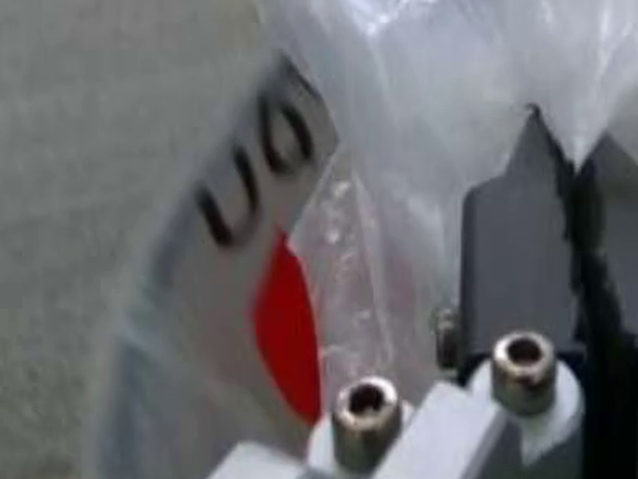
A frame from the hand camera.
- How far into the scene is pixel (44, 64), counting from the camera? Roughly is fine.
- 1.04 metres
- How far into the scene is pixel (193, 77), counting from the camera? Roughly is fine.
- 0.99 metres
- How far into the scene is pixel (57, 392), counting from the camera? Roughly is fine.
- 0.74 metres
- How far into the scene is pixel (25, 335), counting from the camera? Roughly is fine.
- 0.79 metres
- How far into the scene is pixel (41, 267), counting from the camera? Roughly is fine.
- 0.84 metres
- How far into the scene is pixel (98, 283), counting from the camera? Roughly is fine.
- 0.81 metres
